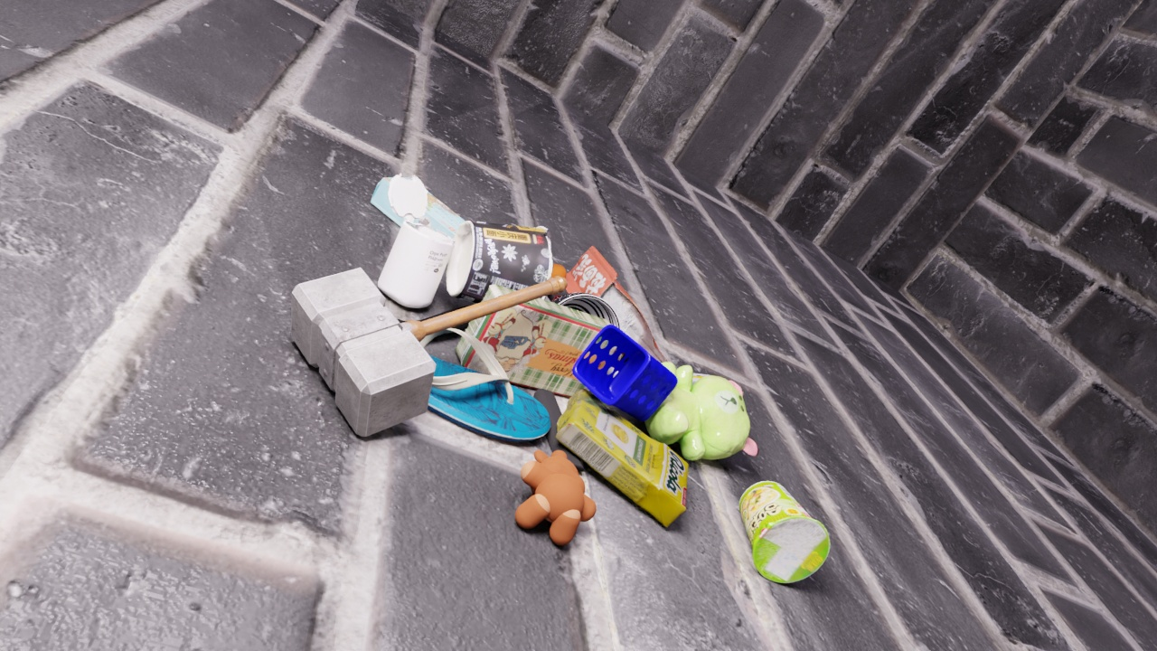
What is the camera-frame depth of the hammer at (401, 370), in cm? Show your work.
Opposite edges: (305, 281), (559, 292)
True span across the line of sight ≈ 28.5 cm
Span in pixels = sqrt((559 - 305)^2 + (292 - 281)^2) = 254 px
Focal length ≈ 830 px
Depth = focal length * true span / span in pixels = 830 * 28.5 / 254 = 93.1 cm
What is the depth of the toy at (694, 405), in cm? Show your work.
Opposite edges: (645, 424), (751, 424)
True span across the line of sight ≈ 15.3 cm
Span in pixels = 751 - 645 = 106 px
Depth = focal length * true span / span in pixels = 830 * 15.3 / 106 = 119.8 cm
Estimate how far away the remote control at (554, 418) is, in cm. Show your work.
Opposite edges: (546, 390), (580, 474)
True span across the line of sight ≈ 11.3 cm
Span in pixels = sqrt((580 - 546)^2 + (474 - 390)^2) = 91 px
Depth = focal length * true span / span in pixels = 830 * 11.3 / 91 = 103.1 cm
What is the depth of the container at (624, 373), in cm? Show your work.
Opposite edges: (586, 346), (661, 406)
True span across the line of sight ≈ 12.6 cm
Span in pixels = sqrt((661 - 586)^2 + (406 - 346)^2) = 96 px
Depth = focal length * true span / span in pixels = 830 * 12.6 / 96 = 108.9 cm
